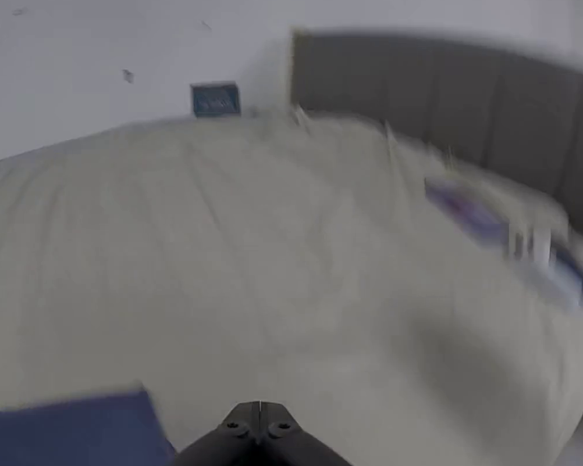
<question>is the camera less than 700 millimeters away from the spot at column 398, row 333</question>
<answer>Yes.</answer>
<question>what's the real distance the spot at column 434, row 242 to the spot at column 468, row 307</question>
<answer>About 128 millimeters.</answer>
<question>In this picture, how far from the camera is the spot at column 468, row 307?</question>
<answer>About 330 millimeters.</answer>
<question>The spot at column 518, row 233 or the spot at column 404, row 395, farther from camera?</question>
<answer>The spot at column 518, row 233.</answer>
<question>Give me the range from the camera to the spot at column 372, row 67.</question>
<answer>About 809 millimeters.</answer>
